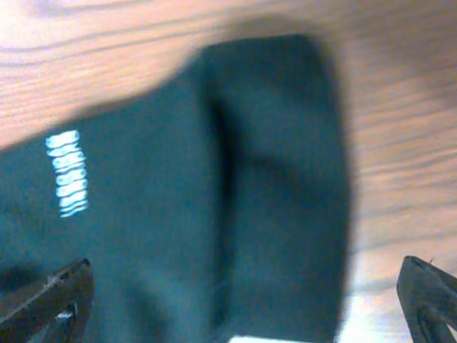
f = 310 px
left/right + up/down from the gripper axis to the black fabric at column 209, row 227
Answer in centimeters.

left 2.5; down 5.9

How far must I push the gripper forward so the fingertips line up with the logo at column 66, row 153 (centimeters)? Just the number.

17.6

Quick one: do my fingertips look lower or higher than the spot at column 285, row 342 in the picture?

higher

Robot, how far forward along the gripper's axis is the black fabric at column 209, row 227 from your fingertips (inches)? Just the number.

4.5

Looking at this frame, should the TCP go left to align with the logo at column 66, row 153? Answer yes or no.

yes

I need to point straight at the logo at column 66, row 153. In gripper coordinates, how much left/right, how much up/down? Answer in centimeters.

left 15.5; down 2.7

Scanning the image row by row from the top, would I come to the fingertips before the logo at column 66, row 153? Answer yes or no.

no

